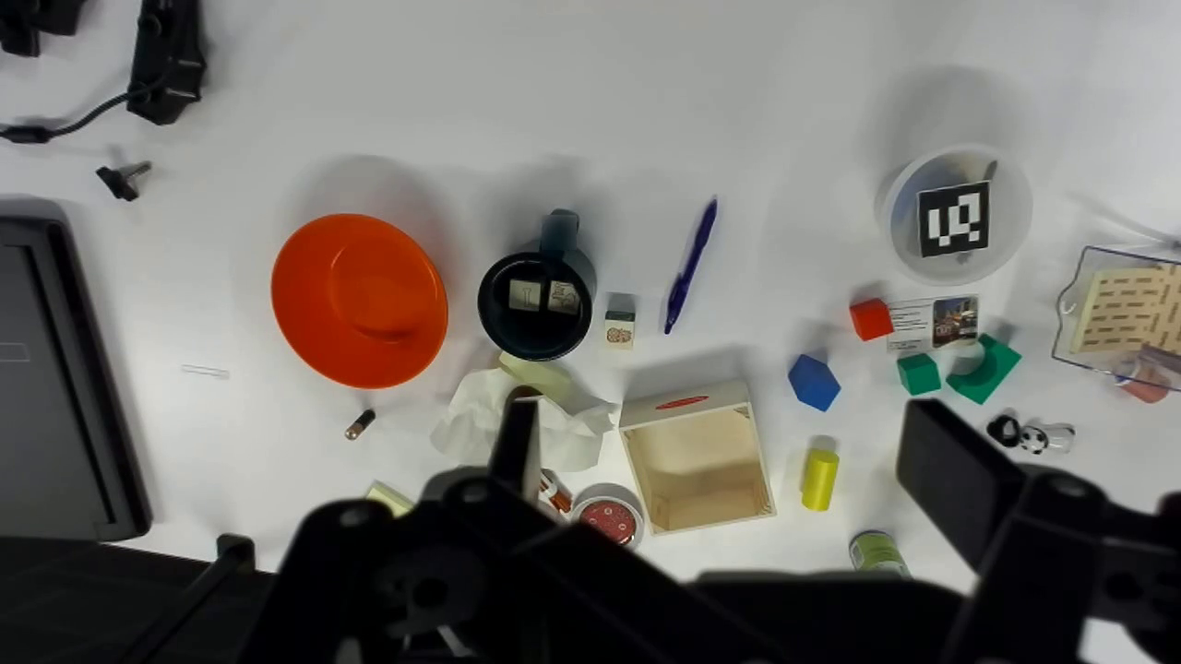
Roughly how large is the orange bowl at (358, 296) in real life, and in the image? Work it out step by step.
True span ≈ 18.4 cm
Opposite edges: (292, 234), (425, 367)
Apparent span = √((425 - 292)² + (367 - 234)²) = 188 px
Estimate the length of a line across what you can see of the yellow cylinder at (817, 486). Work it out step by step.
True span ≈ 6.5 cm
Opposite edges: (813, 509), (824, 450)
Apparent span = √((824 - 813)² + (509 - 450)²) = 60 px
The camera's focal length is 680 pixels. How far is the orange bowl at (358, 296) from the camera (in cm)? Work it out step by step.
Depth = focal length · true span / apparent span = 680 · 18.4 / 188 = 66.6 cm
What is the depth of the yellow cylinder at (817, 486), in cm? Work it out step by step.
Depth = focal length · true span / apparent span = 680 · 6.5 / 60 = 73.7 cm
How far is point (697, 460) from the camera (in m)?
0.747
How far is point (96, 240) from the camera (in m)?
0.740
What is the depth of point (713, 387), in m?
0.706
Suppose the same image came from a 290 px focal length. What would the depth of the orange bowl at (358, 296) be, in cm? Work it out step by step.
Depth = focal length · true span / apparent span = 290 · 18.4 / 188 = 28.4 cm
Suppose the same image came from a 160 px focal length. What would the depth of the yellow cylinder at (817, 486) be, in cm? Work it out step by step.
Depth = focal length · true span / apparent span = 160 · 6.5 / 60 = 17.3 cm
